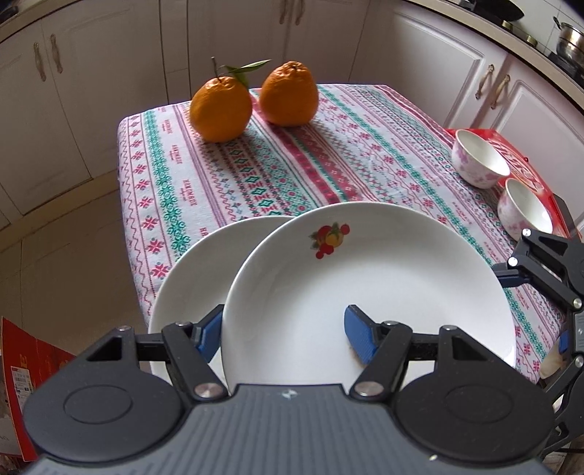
How far away does the point at (195,224) sit from the point where this was shot? I need it in cm. Return JSON.
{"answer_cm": 24.3}
Where along the depth axis is the white plate at (365,278), counting from the camera? I need it in cm. Return JSON.
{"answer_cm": 17.4}
Distance between the red box at (514,159) and the white plate at (365,278) please
I need it in cm. Return JSON.
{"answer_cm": 65.9}
How far from the camera would you say the red box at (514,159) is? I need it in cm. Return JSON.
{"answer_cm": 49.0}
